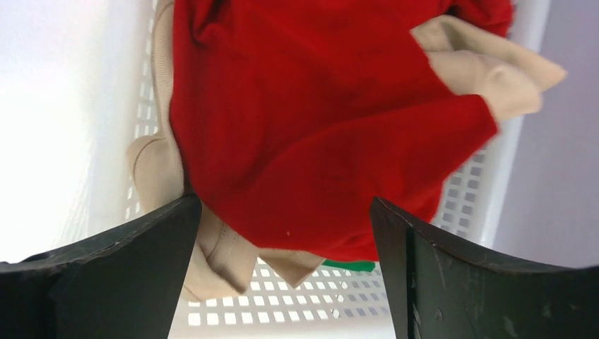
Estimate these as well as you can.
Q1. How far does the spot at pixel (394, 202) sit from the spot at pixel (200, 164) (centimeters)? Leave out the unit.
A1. 9.5

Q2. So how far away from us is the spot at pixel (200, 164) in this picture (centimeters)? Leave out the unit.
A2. 14.4

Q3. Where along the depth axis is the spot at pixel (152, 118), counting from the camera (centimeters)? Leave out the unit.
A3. 15.6

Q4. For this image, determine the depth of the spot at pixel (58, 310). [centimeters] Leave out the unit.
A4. 6.2

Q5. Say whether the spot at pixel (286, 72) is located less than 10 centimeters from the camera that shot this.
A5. no

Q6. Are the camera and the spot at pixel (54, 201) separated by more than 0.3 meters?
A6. no

